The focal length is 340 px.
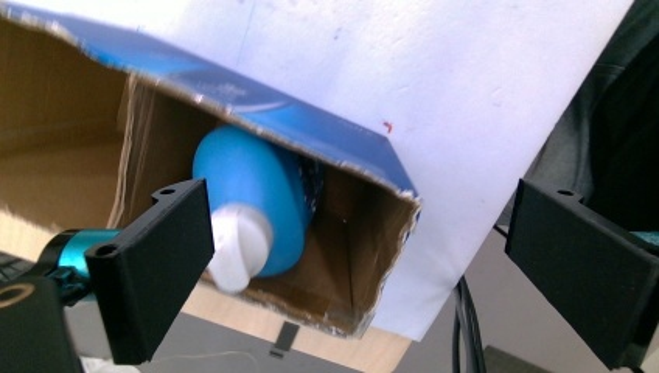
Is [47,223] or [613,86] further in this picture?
[613,86]

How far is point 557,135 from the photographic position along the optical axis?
1.477ft

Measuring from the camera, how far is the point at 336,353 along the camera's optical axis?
1.445 ft

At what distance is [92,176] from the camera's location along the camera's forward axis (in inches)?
10.39

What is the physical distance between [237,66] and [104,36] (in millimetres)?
124

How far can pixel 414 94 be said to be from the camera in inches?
12.51

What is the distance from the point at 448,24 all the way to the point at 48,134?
0.34 metres

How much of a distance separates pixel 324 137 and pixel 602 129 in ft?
1.39

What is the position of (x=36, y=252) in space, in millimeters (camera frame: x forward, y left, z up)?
(402, 352, -79)

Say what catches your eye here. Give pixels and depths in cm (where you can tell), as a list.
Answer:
- bottle (247,193): 17.3 cm
- box (311,132)

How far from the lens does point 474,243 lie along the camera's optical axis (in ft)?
1.20

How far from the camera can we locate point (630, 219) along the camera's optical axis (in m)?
0.41

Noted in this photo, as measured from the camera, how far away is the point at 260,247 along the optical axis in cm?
15.9

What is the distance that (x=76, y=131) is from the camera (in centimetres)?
28.6

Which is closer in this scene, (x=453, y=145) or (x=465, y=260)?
(x=453, y=145)

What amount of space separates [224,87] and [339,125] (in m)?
0.10

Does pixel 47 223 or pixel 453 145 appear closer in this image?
pixel 47 223

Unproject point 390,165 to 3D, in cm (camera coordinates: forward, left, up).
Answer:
(21.2, -3.8, 1.3)
